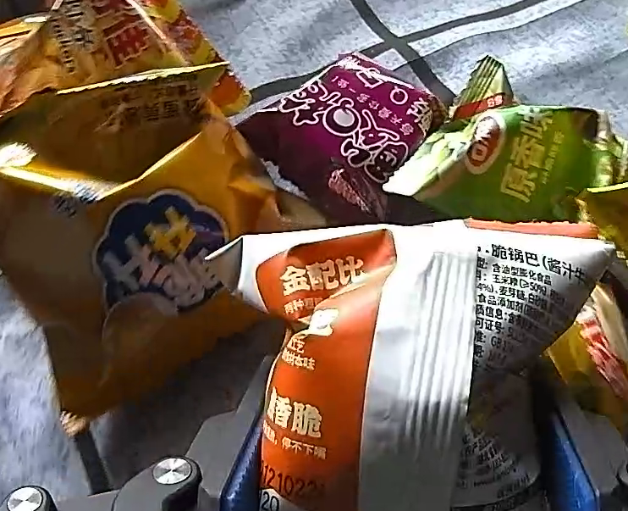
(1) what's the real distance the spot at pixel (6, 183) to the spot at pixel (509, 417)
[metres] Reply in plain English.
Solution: approx 0.128 meters
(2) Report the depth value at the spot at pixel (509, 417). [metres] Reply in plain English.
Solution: Looks like 0.088 meters.
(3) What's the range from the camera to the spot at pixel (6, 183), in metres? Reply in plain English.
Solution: Around 0.117 meters.
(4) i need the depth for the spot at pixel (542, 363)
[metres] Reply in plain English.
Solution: Looks like 0.101 meters.
